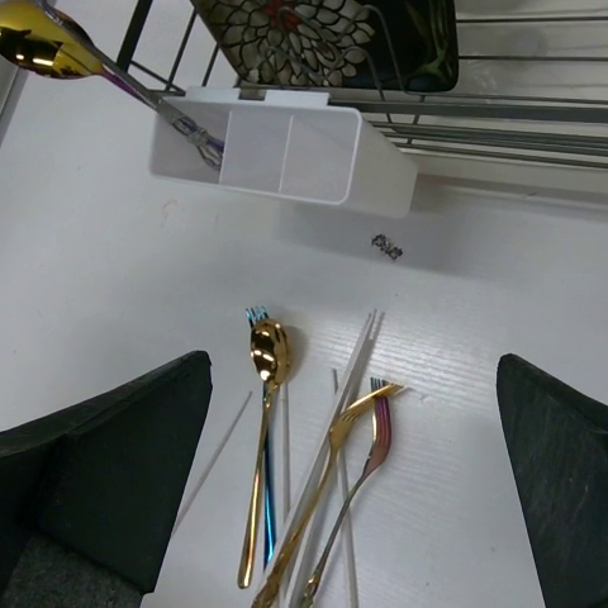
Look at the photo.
Compared with the jaws, is the blue fork on the left or the right?
Left.
left or right of the jaws: the gold utensil at (341,430)
Left.
How far ahead of the fingertips, along the approach axis, is the blue fork? No need to be exact.
7 in.
gripper pushed 7 in where it points... still short of the gold utensil at (341,430)?
No.
